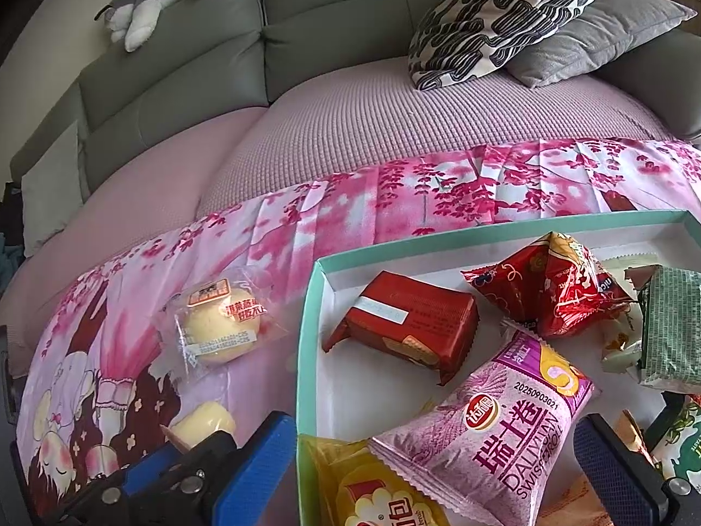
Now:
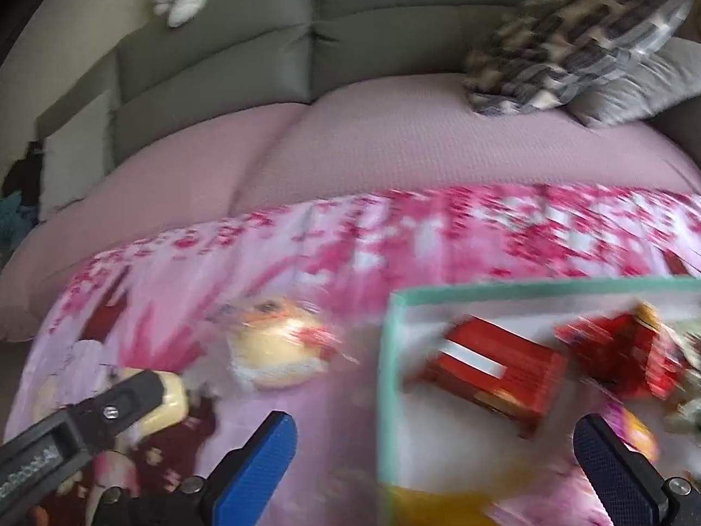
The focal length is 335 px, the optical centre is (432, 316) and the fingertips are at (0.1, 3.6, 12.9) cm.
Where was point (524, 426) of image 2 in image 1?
[441, 374]
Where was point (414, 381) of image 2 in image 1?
[335, 340]
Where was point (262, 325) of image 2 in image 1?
[203, 305]
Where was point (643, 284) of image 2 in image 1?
[575, 222]
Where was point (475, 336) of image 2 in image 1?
[388, 290]
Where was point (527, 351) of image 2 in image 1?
[440, 299]
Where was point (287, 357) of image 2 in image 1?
[225, 331]
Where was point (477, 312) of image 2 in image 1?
[393, 268]
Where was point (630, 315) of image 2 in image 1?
[541, 247]
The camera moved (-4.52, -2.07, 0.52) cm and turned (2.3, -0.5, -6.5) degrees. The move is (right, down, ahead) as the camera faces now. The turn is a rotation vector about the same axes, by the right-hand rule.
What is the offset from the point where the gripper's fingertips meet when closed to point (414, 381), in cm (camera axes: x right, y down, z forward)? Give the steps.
In image 1: (335, 340)
Lens distortion: small
Without the rotation = (335, 340) rotated by (-2.3, 0.5, 6.5) degrees = (335, 342)
Shift in x = 335 − 414 = -79 px
Pixels from centre = 335 − 432 = -97 px
Depth = (focal length × move right − pixels from centre × move ahead) ÷ shift = (335 × (-4.52) − (-97) × 0.52) ÷ (-79) = (-1514.2 − (-50.44)) ÷ (-79) = -1463.76 ÷ (-79) = 18.5 cm
Right of the camera = (x − centre x) × depth ÷ focal length = (414 − 432) × 18.5 ÷ 335 = -1.0 cm
Down from the camera = (y − centre y) × depth ÷ focal length = (381 − 316) × 18.5 ÷ 335 = 3.6 cm
Offset = (right, down, depth) − fingertips = (-1.0, 3.6, 18.5) − (0.1, 3.6, 12.9) = (-1.1, 0.0, 5.6) cm
Is that point where the fingertips would close? no
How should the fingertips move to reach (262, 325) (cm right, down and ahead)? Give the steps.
In image 1: (203, 305)
Lens distortion: too large to triangulate
Depth by eye ≈ 16.5 cm
Right of the camera ≈ -9.2 cm
Down from the camera ≈ 0.5 cm
Offset = (right, down, depth) − fingertips = (-9.2, 0.5, 16.5) − (0.1, 3.6, 12.9) = (-9.3, -3.1, 3.6) cm
Is that point where the fingertips would close? no
